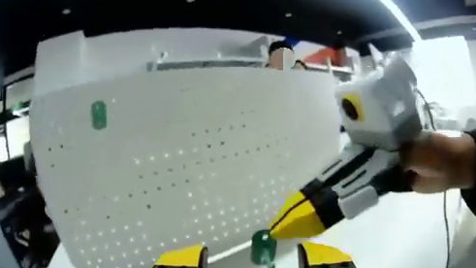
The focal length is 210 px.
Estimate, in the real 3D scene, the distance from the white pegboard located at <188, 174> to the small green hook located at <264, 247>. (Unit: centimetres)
approx. 21.4 centimetres
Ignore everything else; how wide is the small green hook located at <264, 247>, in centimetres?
approx. 2.2 centimetres
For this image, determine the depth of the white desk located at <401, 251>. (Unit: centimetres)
approx. 27.2 centimetres
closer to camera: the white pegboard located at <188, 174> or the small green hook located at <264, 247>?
the small green hook
